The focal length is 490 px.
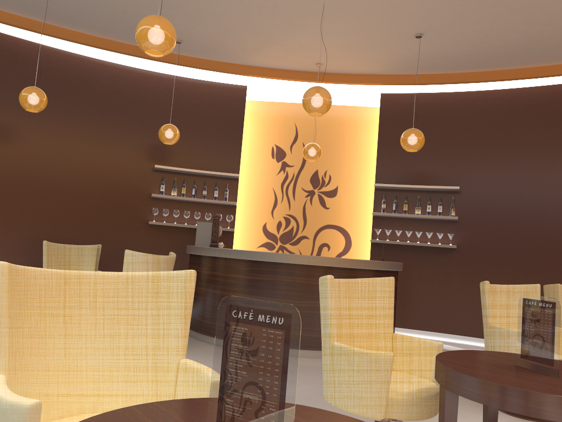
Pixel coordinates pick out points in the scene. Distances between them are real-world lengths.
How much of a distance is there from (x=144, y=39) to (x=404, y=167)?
5.15 m

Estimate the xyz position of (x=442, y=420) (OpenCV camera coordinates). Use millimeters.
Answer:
(704, 913, 2128)

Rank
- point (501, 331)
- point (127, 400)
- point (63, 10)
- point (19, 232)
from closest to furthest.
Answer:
point (127, 400) < point (501, 331) < point (63, 10) < point (19, 232)

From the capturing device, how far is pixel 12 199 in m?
6.75

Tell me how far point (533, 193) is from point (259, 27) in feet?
14.7

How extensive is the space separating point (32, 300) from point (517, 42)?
6421 millimetres

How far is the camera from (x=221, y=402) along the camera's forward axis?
3.46 feet

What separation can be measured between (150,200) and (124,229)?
594mm

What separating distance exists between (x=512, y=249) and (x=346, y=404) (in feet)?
18.0

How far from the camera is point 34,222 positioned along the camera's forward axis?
6.89 metres

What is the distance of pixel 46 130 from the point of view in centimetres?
701

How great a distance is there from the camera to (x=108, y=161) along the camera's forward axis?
7.42m

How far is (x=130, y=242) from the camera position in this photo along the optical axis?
749 centimetres

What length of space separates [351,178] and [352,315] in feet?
19.0

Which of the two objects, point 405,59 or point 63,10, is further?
point 405,59

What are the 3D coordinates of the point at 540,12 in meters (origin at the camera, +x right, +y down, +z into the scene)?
(2.90, -2.21, 5.45)

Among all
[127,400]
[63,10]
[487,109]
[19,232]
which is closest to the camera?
[127,400]

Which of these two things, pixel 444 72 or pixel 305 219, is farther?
pixel 305 219

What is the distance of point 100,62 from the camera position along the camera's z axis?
292 inches

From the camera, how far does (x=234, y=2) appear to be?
5.76 metres

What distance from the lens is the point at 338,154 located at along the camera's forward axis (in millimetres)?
8632

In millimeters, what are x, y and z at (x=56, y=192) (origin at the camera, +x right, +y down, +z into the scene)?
(-3257, -274, 7053)

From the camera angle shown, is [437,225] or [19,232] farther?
[437,225]
